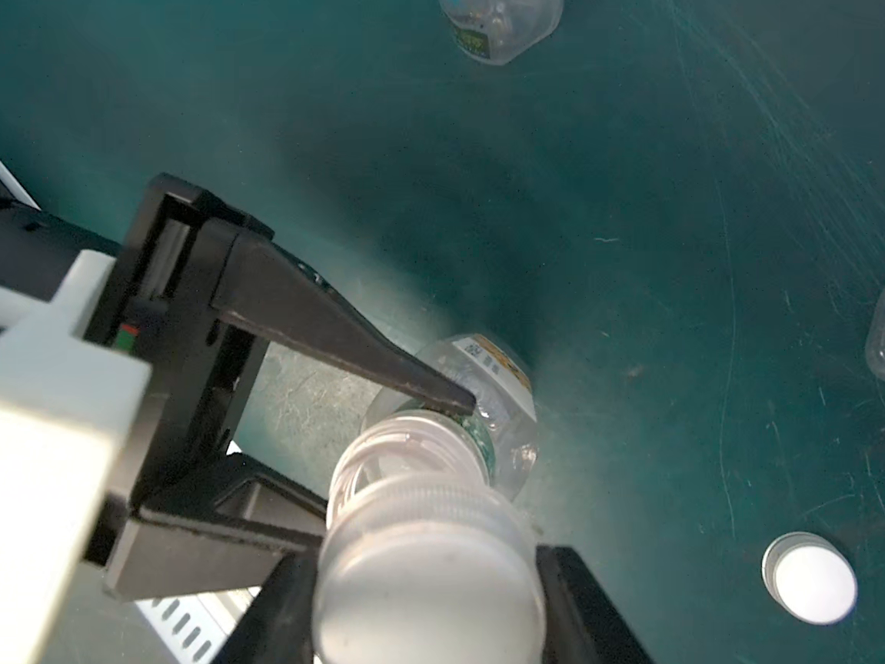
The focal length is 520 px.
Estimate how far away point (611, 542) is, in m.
0.303
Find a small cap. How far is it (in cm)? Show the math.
Position in the image: (808, 573)
Endpoints: (782, 606), (837, 551)
Span in pixels = √((837 − 782)² + (606 − 551)²) = 78 px
True span ≈ 3.9 cm
Depth = focal length × true span / span in pixels = 520 × 3.9 / 78 = 26.0 cm
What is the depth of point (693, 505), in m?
0.296
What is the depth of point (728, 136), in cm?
29.9
